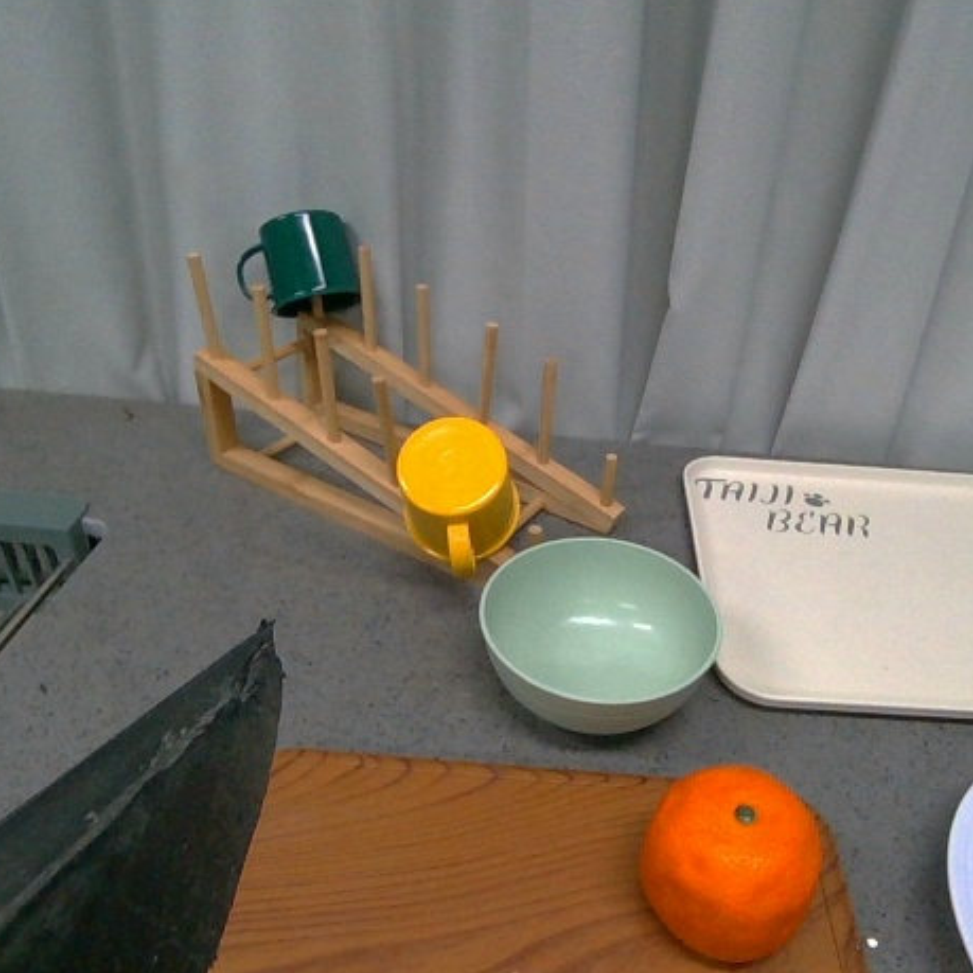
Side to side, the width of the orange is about 69 millimeters.
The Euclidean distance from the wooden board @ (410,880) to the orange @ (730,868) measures 146 millimeters.
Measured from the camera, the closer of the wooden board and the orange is the orange.
